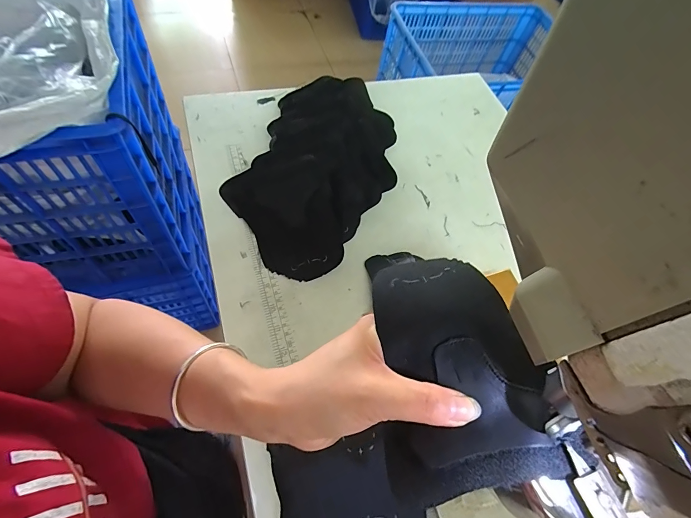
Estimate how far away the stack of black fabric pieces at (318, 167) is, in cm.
48.1
